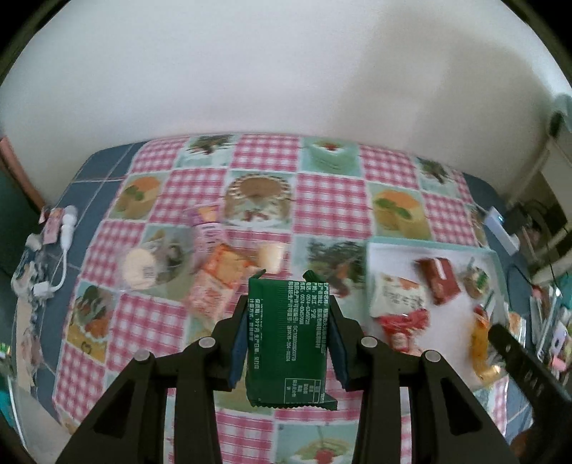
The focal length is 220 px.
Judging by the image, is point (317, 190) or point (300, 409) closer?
point (300, 409)

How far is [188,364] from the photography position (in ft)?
0.205

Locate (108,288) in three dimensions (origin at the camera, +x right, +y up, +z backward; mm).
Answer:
(-274, -67, -254)

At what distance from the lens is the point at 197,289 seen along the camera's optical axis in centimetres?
22.9

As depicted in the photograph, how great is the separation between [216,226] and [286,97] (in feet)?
0.949

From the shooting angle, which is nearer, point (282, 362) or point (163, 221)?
point (282, 362)

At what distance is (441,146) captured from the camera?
0.375 m

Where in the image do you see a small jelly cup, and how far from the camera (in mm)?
[274,255], 261 mm

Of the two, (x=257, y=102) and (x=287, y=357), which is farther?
(x=257, y=102)

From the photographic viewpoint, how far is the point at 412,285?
24.5cm

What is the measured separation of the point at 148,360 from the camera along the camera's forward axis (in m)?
0.061

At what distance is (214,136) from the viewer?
0.408 meters

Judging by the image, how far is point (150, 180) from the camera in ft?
1.179

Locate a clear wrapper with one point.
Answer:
[139,268]

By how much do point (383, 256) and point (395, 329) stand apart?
113 mm

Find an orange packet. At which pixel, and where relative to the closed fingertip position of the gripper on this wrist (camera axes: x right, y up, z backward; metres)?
(218, 282), offset (-0.072, -0.006, -0.099)

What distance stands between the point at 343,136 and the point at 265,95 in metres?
0.182

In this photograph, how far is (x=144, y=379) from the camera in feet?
0.171

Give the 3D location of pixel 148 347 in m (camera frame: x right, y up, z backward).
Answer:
(-0.175, -0.130, -0.219)

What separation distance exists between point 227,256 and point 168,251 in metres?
0.120

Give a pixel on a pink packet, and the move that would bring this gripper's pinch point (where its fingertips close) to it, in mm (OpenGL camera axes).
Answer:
[206,228], offset (-101, 56, -137)

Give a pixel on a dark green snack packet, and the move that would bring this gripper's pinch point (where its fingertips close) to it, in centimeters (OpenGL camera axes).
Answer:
(286, 339), offset (0.1, -0.8, 3.6)
